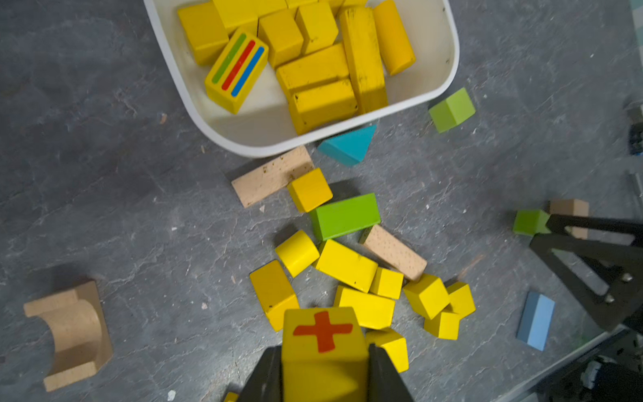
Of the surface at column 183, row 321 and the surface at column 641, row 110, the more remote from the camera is the surface at column 641, row 110.
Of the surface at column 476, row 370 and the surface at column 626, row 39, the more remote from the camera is the surface at column 626, row 39.
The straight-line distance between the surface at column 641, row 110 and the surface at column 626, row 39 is 0.119 metres.
